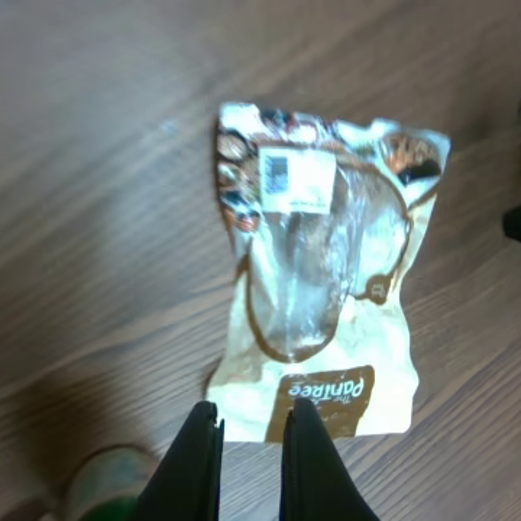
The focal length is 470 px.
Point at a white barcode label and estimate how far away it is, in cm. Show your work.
Location: (295, 171)
Edges: (261, 179), (334, 181)
Size in pixels = sqrt((334 - 261)^2 + (181 - 179)^2) = 73 px
Real size: about 4.6 cm
Distance from the camera = focal length * real size / size in pixels = 470 * 4.6 / 73 = 29.6 cm
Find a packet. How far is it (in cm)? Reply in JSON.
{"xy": [324, 183], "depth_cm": 29.7}
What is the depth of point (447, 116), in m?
0.351
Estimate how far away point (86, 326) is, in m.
0.297
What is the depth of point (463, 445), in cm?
38.2
